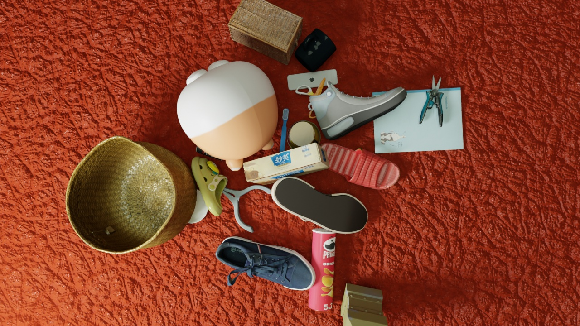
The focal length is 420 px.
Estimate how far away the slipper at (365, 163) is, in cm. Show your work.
Opposite edges: (321, 147), (400, 171)
Actual span across the line of sight ≈ 23.4 cm
Apparent span = √((400 - 321)² + (171 - 147)²) = 83 px
Distance from the camera = focal length × actual span / apparent span = 420 × 23.4 / 83 = 118.4 cm
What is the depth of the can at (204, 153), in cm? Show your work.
Opposite edges: (195, 145), (223, 159)
Actual span across the line of sight ≈ 9.1 cm
Apparent span = √((223 - 195)² + (159 - 145)²) = 31 px
Distance from the camera = focal length × actual span / apparent span = 420 × 9.1 / 31 = 123.3 cm
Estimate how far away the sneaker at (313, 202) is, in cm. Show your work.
Opposite edges: (271, 191), (367, 221)
Actual span across the line of sight ≈ 28.7 cm
Apparent span = √((367 - 271)² + (221 - 191)²) = 101 px
Distance from the camera = focal length × actual span / apparent span = 420 × 28.7 / 101 = 119.3 cm
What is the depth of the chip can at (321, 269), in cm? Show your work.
Opposite edges: (324, 229), (320, 311)
Actual span across the line of sight ≈ 23.4 cm
Apparent span = √((324 - 320)² + (311 - 229)²) = 82 px
Distance from the camera = focal length × actual span / apparent span = 420 × 23.4 / 82 = 119.9 cm
